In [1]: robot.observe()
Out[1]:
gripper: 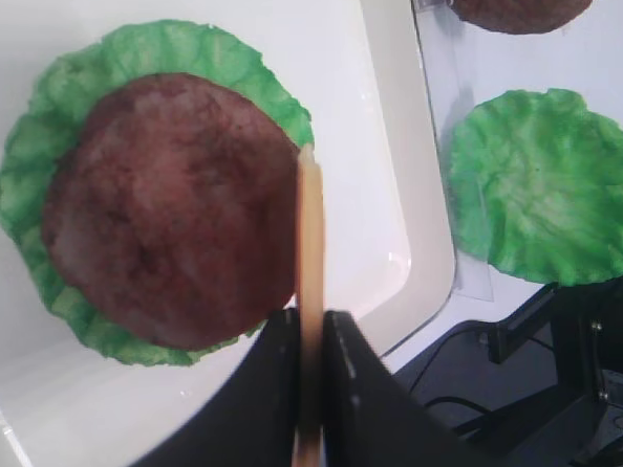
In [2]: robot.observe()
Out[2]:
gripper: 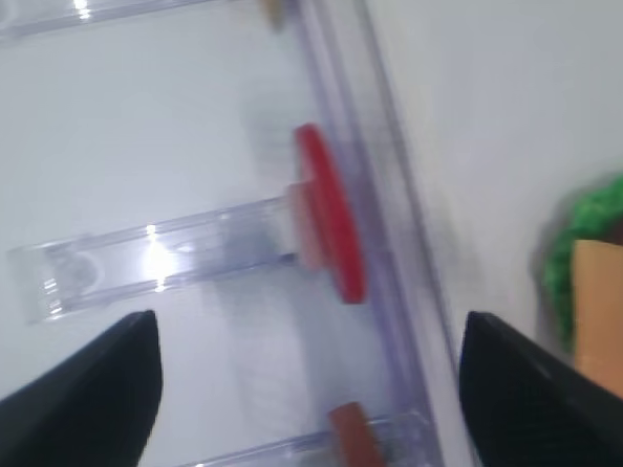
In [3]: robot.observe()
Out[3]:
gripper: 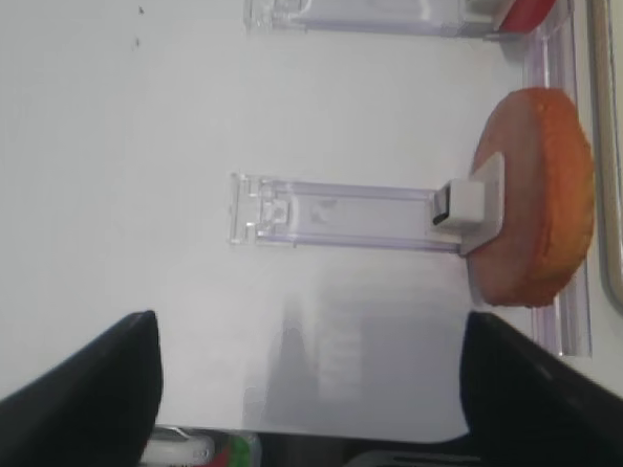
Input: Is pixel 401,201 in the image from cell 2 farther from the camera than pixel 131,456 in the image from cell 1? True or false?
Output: True
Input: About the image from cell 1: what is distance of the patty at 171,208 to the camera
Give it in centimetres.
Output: 16.2 centimetres
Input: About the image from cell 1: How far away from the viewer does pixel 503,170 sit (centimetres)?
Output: 29.8 centimetres
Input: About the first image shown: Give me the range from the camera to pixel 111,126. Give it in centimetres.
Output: 15.1 centimetres
